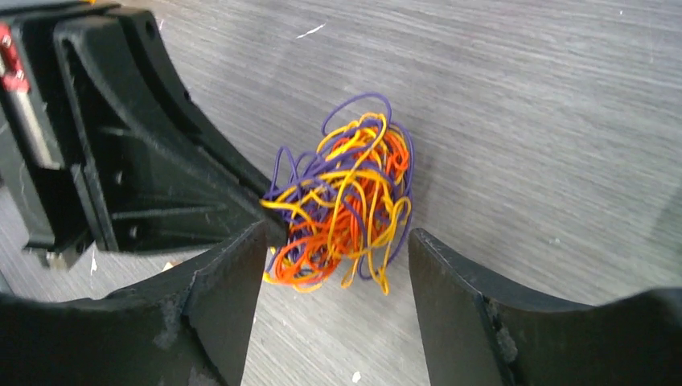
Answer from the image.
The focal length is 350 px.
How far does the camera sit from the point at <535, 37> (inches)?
roughly 7.6 inches
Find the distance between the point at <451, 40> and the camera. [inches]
roughly 8.4 inches
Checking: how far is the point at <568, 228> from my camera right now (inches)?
roughly 6.7 inches
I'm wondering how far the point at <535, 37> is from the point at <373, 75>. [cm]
roughly 9.7 centimeters
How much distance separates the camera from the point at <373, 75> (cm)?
roughly 23.3 centimeters
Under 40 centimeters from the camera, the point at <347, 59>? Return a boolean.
true
